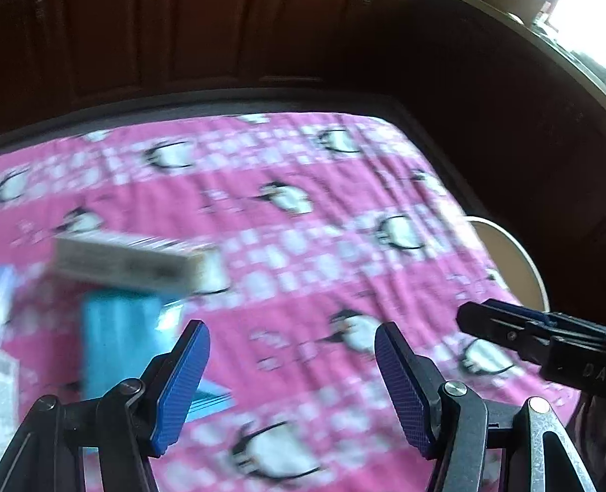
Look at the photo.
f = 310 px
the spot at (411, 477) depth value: 147mm.
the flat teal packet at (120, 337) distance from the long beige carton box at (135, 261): 46mm.
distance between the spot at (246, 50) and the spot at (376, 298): 1171mm.
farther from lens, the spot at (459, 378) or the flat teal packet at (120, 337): The spot at (459, 378).
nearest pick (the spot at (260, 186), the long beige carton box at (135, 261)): The long beige carton box at (135, 261).
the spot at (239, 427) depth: 172mm.
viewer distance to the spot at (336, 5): 964mm.
